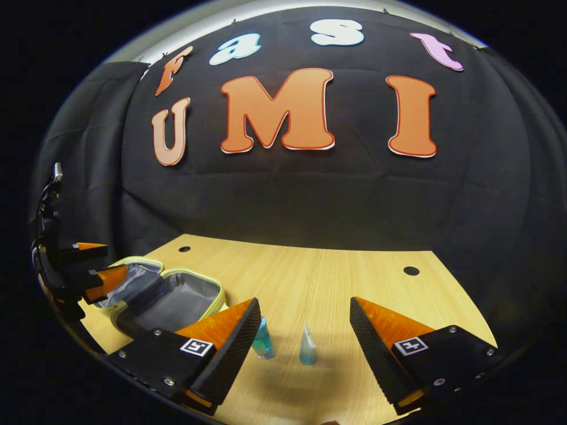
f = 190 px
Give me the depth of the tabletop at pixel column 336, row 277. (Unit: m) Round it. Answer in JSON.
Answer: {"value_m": 0.46}
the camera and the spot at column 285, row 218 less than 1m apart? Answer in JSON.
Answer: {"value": true}
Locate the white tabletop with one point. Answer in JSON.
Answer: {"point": null}
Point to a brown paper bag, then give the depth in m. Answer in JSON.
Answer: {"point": null, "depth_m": null}
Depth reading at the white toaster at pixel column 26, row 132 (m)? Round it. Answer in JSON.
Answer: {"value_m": null}
